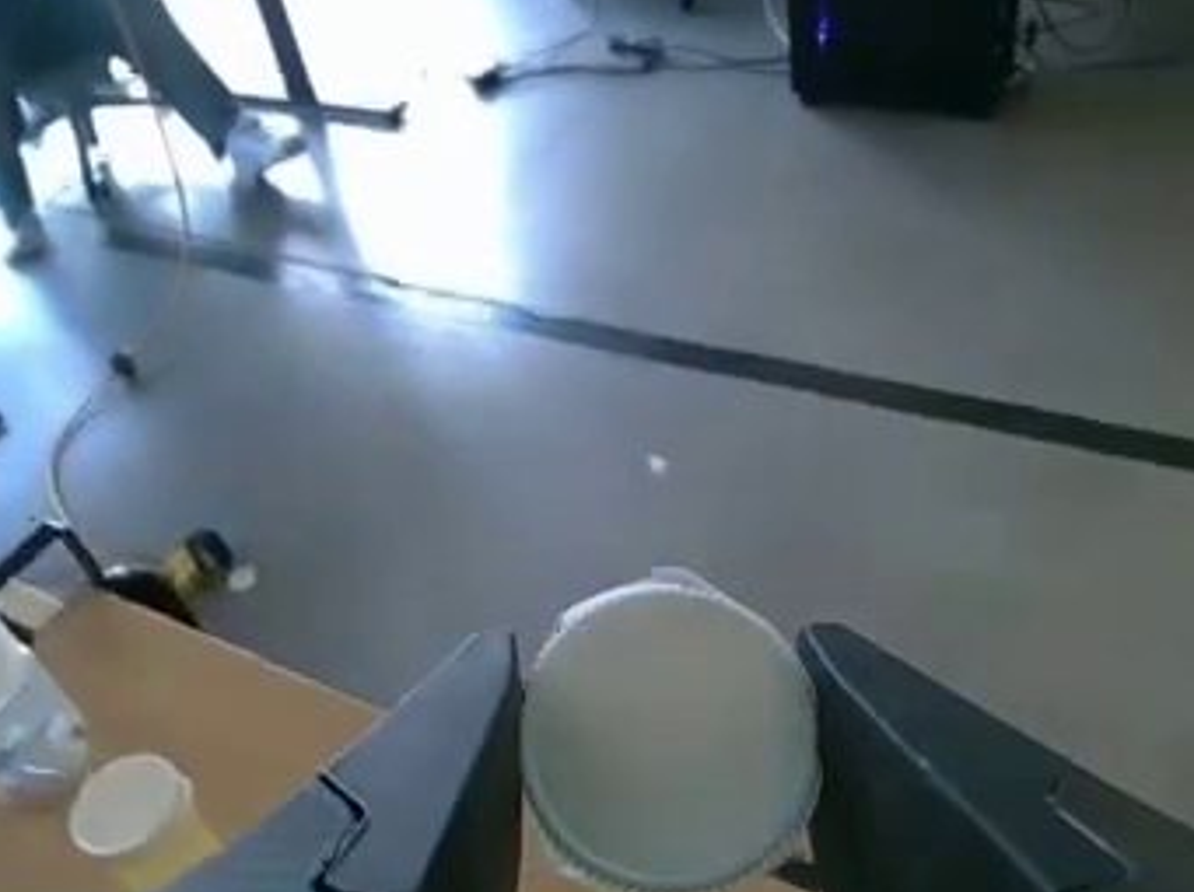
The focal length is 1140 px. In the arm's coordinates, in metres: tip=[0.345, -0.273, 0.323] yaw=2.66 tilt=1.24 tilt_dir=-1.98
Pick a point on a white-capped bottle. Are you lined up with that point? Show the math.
White-capped bottle: at (670, 739)
Where the gripper would land if lowered straight down: (669, 674)
Error right in the image: about 0.000 m
Error up in the image: about -0.013 m
Image right, in the arm's axes = (cos(yaw), sin(yaw)) = (cos(2.66), sin(2.66)) = (-0.886, 0.463)
Image up, in the arm's axes = (-sin(yaw), cos(yaw)) = (-0.463, -0.886)
Move = error right * image right + error up * image up = 0.000 * (-0.886, 0.463) + (-0.013) * (-0.463, -0.886) = (0.006, 0.012) m
New position = tip + move = (0.345, -0.273) + (0.006, 0.012) = (0.351, -0.261) m
Distance to move = sqrt(0.006^2 + 0.012^2) = 0.013 m
Lined up (within 0.02 m)? 0.013 < 0.02, so yes
